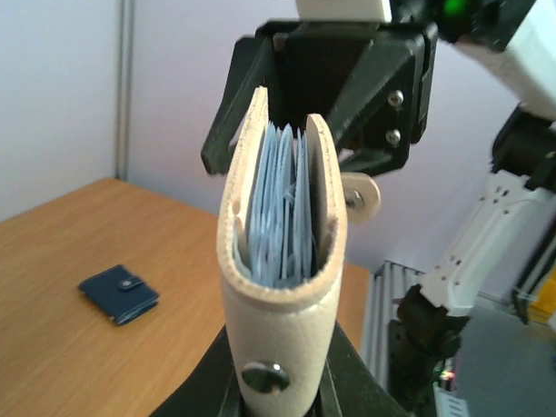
[request] What distance is point (518, 70) from the camera at? Measure in cm.
[reply] around 29.8 centimeters
[request] Find how much deeper point (189, 116) is than point (352, 145) in this image. Measure in cm.
[reply] around 64.5 centimeters
[request] From where this photo was taken, how far away is point (321, 112)? Measure in cm.
[reply] around 20.6 centimeters
[request] please estimate depth for point (173, 250)
Measure in cm.
[reply] around 70.9 centimeters
